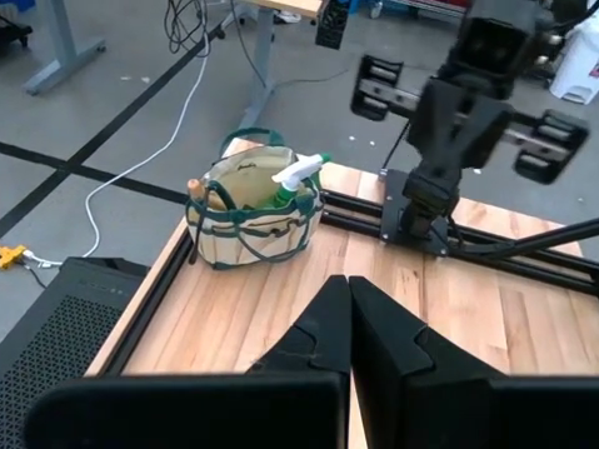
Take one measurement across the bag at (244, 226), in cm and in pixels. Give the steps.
Physical size: about 22.0 cm
Opposite edges: (219, 268), (292, 150)
Apparent size = sqrt((292 - 219)^2 + (268 - 150)^2) = 139 px
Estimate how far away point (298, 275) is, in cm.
66.1
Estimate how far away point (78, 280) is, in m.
0.765
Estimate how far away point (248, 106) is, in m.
2.561
